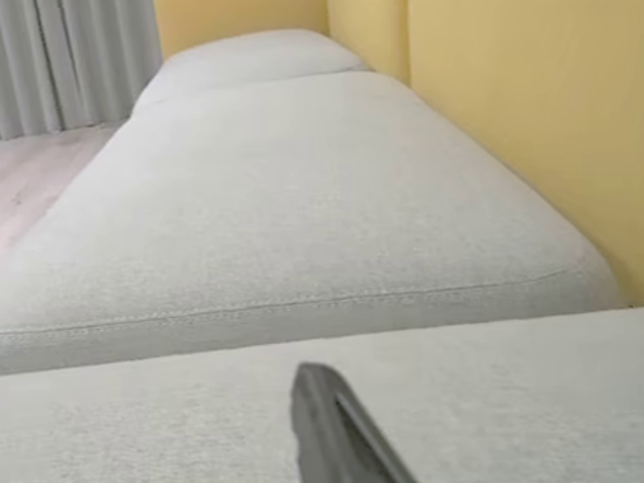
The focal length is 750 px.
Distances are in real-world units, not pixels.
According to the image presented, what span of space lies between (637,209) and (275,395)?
1.424 ft

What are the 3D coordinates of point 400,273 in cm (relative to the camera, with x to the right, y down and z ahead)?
(5.8, 2.6, 61.0)

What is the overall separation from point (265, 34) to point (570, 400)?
95.82 inches

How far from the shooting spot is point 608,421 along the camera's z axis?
337 millimetres

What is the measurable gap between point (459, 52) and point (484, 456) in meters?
0.99

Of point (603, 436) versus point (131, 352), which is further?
point (131, 352)

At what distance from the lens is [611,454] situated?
31.5cm

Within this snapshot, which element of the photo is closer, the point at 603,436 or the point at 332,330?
the point at 603,436

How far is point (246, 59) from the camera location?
2.00 m

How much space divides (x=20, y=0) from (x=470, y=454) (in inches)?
142.28

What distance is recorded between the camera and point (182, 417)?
0.35 m

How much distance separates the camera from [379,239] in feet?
2.11

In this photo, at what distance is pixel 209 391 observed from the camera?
15.02 inches

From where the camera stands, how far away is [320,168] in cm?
82.8

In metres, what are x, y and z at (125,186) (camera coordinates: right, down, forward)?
(-0.226, -0.066, 0.857)

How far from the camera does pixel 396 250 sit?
62.9 cm

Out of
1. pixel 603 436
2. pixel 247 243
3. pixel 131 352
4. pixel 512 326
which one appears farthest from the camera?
pixel 247 243

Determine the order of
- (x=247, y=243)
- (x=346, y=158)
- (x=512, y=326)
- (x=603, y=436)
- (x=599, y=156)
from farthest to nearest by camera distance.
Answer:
1. (x=346, y=158)
2. (x=599, y=156)
3. (x=247, y=243)
4. (x=512, y=326)
5. (x=603, y=436)

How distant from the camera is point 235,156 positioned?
927 millimetres

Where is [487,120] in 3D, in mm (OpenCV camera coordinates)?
(205, -154, 1083)

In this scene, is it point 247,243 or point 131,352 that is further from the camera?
point 247,243

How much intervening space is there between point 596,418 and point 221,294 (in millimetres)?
326

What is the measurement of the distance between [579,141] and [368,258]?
282mm
